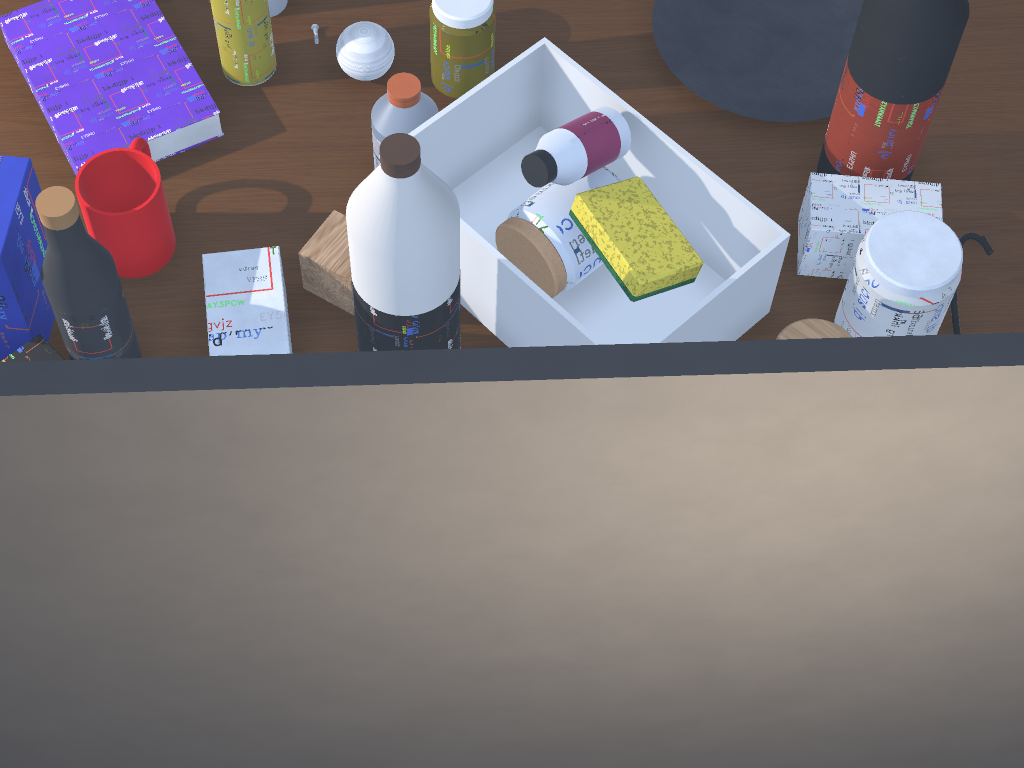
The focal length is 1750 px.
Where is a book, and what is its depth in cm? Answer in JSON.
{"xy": [110, 77], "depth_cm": 166.4}
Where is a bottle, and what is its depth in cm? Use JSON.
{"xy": [404, 254], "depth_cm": 132.0}
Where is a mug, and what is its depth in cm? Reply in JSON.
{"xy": [122, 190], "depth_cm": 158.9}
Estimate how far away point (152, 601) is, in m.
1.09
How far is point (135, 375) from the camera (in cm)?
87.8
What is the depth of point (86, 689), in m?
1.21
